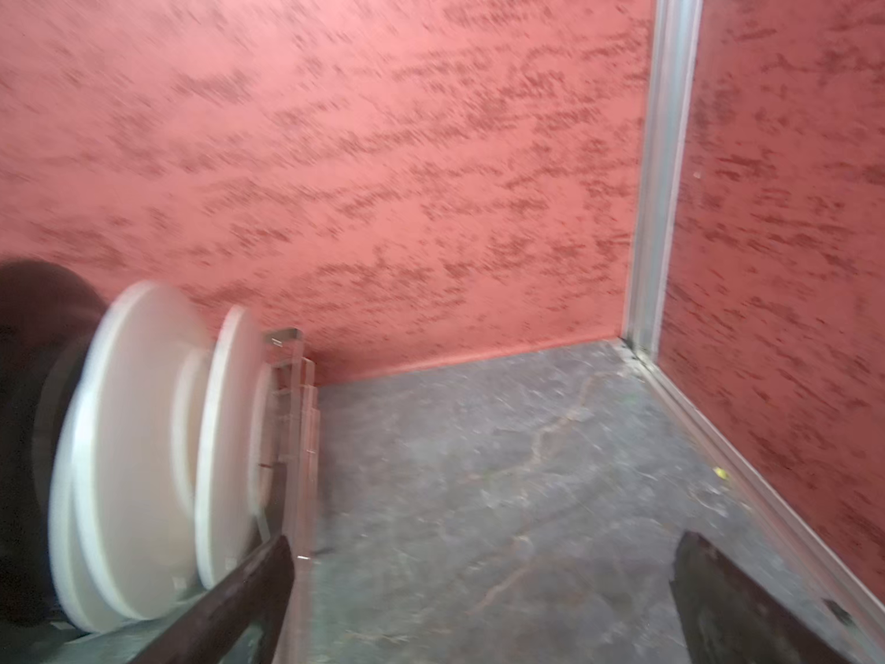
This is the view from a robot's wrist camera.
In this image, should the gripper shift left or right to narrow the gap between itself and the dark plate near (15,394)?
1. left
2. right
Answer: 1
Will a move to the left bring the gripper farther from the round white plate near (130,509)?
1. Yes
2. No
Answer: 2
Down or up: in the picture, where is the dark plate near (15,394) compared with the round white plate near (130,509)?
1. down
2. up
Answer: 2
